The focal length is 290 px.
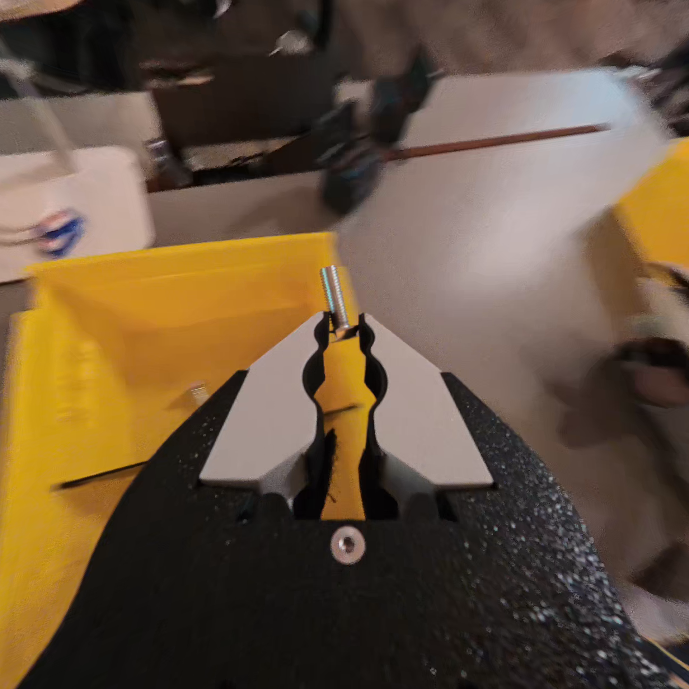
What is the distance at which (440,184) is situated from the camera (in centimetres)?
43.8

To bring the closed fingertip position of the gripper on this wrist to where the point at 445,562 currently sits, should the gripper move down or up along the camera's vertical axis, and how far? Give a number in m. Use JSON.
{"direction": "down", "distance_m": 0.051}

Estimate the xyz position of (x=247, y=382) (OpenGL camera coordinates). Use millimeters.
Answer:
(-30, -12, -90)

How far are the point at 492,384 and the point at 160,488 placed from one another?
0.351 metres

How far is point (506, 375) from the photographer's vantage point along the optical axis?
1.136 ft

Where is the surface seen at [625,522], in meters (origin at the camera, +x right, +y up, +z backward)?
(0.300, -0.190, -0.309)

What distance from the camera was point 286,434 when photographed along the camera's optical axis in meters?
0.074

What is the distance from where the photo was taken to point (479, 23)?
1975mm

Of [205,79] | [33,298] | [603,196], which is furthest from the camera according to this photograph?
[603,196]

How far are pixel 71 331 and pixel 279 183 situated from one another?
29.2 cm

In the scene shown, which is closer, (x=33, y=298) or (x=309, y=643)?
(x=309, y=643)

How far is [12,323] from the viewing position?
0.896 ft

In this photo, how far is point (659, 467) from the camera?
0.338 meters

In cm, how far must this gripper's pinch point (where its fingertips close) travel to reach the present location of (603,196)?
61.0

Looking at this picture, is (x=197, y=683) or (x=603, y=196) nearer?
(x=197, y=683)

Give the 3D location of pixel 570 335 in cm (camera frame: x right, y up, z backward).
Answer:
(29.9, 1.2, -38.3)

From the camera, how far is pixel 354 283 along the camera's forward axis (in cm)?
35.4

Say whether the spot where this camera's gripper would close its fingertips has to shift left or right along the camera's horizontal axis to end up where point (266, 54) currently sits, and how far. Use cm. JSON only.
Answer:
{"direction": "left", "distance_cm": 10.0}

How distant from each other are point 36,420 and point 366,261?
0.326 m

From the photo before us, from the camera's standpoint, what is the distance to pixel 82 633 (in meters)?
0.043

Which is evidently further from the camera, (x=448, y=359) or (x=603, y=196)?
(x=603, y=196)

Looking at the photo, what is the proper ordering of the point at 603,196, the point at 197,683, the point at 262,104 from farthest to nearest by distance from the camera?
the point at 603,196 > the point at 262,104 > the point at 197,683

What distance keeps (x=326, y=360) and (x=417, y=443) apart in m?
0.203

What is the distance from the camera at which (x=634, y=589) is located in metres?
0.285

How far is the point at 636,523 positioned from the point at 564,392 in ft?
0.484

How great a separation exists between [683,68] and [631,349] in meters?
2.120

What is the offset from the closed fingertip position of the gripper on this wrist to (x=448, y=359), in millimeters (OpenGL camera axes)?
(123, -32, -189)
